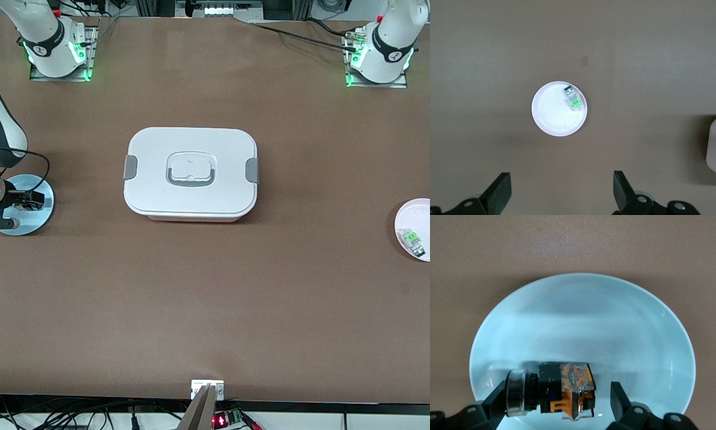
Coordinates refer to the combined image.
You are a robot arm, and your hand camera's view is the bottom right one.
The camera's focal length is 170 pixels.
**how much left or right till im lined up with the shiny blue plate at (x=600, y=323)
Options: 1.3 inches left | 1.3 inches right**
1.3 inches right

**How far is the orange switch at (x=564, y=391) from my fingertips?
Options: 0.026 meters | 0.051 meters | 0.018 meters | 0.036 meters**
0.036 meters

